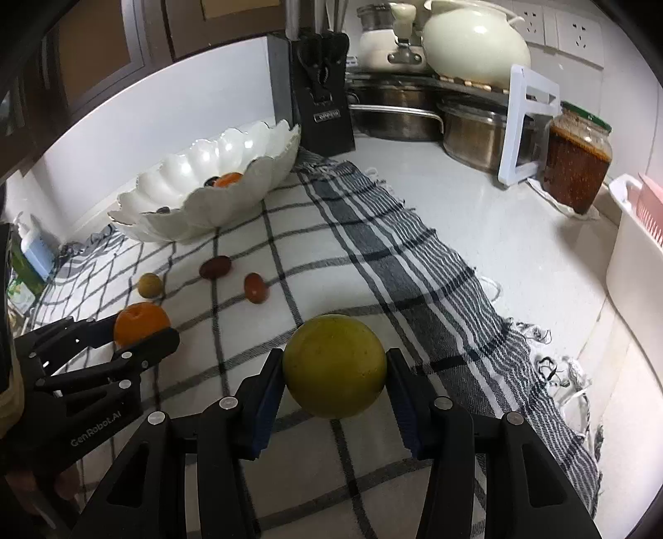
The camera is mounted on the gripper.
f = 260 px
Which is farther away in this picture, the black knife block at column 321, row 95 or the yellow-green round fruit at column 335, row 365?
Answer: the black knife block
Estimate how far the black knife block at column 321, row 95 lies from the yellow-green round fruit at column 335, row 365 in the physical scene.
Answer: 371 millimeters
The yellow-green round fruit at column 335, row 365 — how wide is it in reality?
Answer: 44 millimeters
